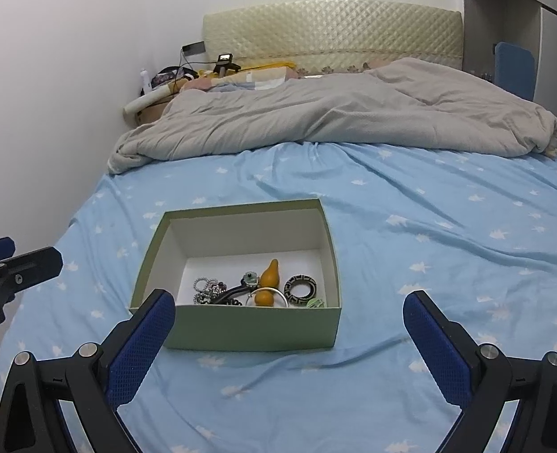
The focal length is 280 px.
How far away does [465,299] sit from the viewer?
0.330 metres

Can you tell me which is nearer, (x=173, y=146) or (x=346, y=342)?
(x=346, y=342)

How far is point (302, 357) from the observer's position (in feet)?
1.008

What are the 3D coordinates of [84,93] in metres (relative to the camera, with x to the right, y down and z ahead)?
(-0.986, -0.651, 1.003)

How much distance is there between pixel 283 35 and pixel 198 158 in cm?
119.5

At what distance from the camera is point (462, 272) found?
0.366 m

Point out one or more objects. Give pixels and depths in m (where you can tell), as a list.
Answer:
- orange gourd pendant [270, 274]: 0.398 m
- open pale green box [253, 328]: 0.288 m
- black patterned bangle [300, 291]
- quilted headboard [333, 31]: 1.337 m

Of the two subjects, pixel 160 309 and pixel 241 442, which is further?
pixel 241 442

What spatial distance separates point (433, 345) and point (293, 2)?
1.825m

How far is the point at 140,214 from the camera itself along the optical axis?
1.931ft

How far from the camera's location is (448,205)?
48.5 centimetres

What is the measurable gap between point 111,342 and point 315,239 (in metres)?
0.378

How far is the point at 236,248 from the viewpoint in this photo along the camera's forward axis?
446 mm

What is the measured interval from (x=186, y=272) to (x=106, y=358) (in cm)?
39.3

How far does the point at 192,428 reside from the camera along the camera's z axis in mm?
250

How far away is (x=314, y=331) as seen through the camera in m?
0.288

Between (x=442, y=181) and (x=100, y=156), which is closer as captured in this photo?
(x=442, y=181)

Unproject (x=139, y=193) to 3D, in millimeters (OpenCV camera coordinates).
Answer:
(-373, -84, 663)
